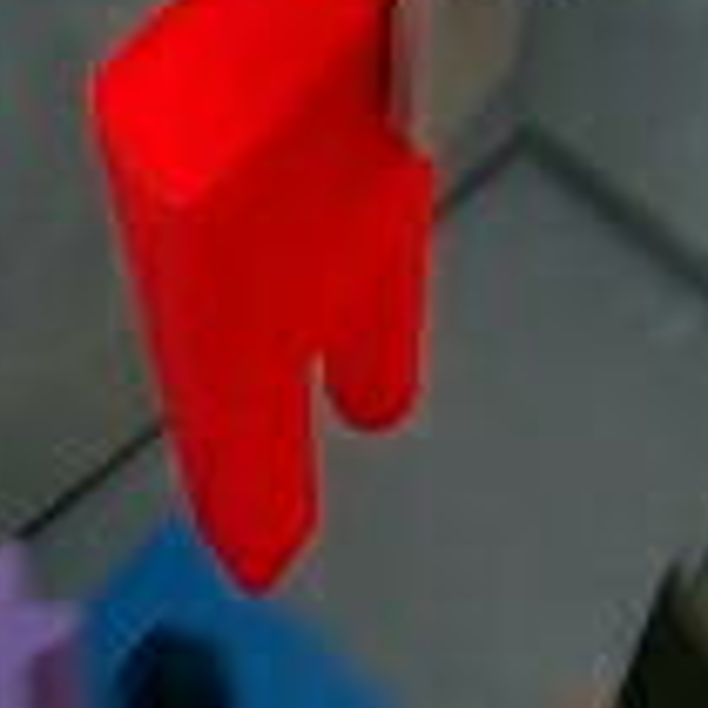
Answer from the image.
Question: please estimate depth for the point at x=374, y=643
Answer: 0.454 m.

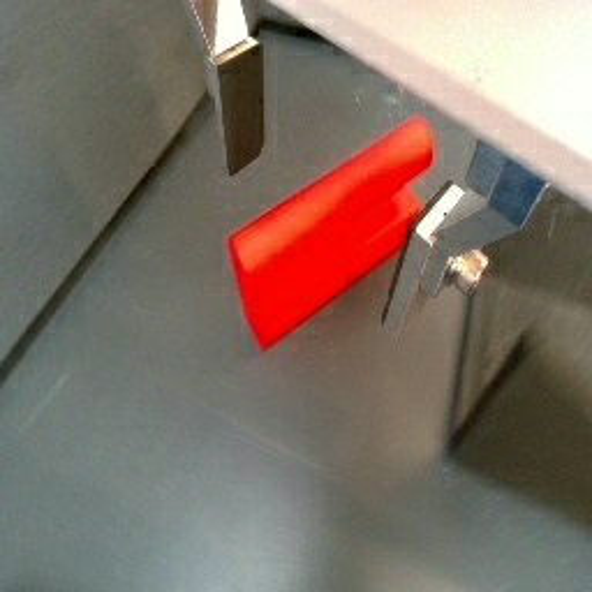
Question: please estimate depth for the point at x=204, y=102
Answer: 0.280 m.

